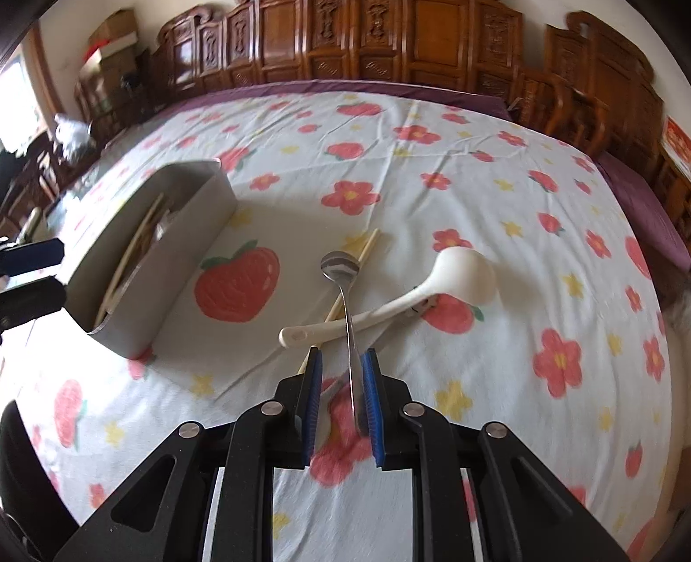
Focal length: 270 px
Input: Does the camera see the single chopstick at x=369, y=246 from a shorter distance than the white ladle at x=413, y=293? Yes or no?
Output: No.
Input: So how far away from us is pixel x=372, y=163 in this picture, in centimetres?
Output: Approximately 29.6 cm.
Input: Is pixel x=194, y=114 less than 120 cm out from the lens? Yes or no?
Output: Yes.
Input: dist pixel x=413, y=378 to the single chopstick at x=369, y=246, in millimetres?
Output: Approximately 110 mm.
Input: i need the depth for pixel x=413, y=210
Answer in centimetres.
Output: Approximately 24.6 cm.
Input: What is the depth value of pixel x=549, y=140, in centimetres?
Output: Approximately 36.6 cm.
